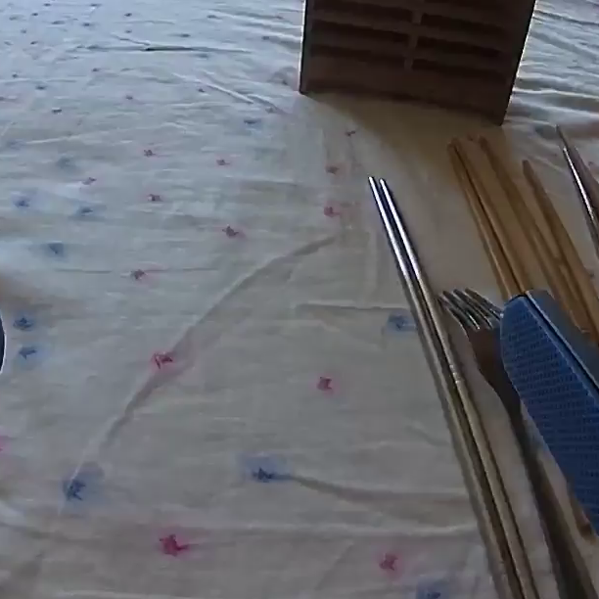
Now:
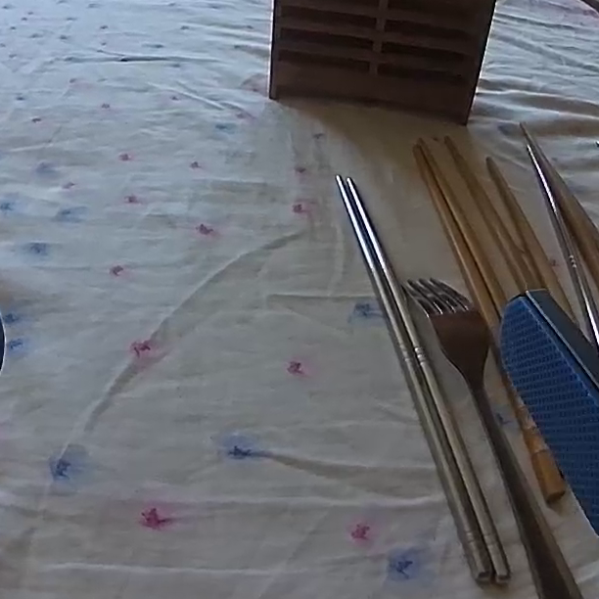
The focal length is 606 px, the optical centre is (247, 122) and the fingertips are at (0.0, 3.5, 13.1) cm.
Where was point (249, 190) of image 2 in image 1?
[278, 190]
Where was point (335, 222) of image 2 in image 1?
[368, 226]
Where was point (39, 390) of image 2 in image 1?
[53, 402]
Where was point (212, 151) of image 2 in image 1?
[240, 147]
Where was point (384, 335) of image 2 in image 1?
[417, 349]
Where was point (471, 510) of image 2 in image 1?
[503, 539]
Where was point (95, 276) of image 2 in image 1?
[115, 280]
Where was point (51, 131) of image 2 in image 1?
[72, 123]
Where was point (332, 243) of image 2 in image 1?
[365, 248]
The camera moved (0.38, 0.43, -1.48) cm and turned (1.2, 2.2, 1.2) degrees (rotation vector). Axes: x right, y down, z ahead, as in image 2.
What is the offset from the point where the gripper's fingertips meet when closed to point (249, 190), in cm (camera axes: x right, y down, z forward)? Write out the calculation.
Same point in image 1: (278, 190)
Lens distortion: small
With the camera's turn undone = (278, 190) rotated by (-1.2, -2.2, -1.2) degrees = (256, 202)
Shift in y = 202 − 190 = 12 px
Pixels from centre = 202 − 122 = 80 px
Depth = (focal length × move down − pixels from centre × move ahead) / shift = (606 × 0.43 − 80 × (-1.48)) / 12 = (260.58 − (-118.4)) / 12 = 378.98 / 12 = 31.6 cm
Right of the camera = (x − centre x) × depth / focal length = (249 − 247) × 31.6 / 606 = 0.1 cm
Down from the camera = (y − centre y) × depth / focal length = (190 − 122) × 31.6 / 606 = 3.5 cm
From the fingertips = (right, down, depth) − fingertips = (0.1, 3.5, 31.6) − (0.0, 3.5, 13.1) = (0.1, 0.0, 18.5) cm
Would closing now pinch that exact spot? no
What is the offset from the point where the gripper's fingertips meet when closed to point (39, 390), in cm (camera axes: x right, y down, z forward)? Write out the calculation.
Same point in image 1: (53, 402)
Lens distortion: large, but it mostly cancels out here
With the camera's turn undone = (53, 402) rotated by (-1.2, -2.2, -1.2) degrees = (31, 426)
Shift in y = 426 − 390 = 36 px
Pixels from centre = 426 − 122 = 304 px
Depth = (focal length × move down − pixels from centre × move ahead) / shift = (606 × 0.43 − 304 × (-1.48)) / 36 = (260.58 − (-449.92)) / 36 = 710.5 / 36 = 19.7 cm
Right of the camera ≈ -7.7 cm
Down from the camera ≈ 9.8 cm
From the fingertips = (right, down, depth) − fingertips = (-7.7, 9.8, 19.7) − (0.0, 3.5, 13.1) = (-7.7, 6.3, 6.6) cm
Would closing now pinch that exact spot? no
